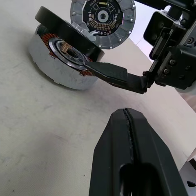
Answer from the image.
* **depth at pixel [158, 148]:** 63 millimetres
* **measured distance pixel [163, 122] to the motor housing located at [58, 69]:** 234 millimetres
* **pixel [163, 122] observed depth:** 310 millimetres
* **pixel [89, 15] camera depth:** 216 millimetres
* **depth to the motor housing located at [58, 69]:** 168 millimetres
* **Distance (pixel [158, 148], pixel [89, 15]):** 204 millimetres
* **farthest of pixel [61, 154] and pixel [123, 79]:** pixel [123, 79]
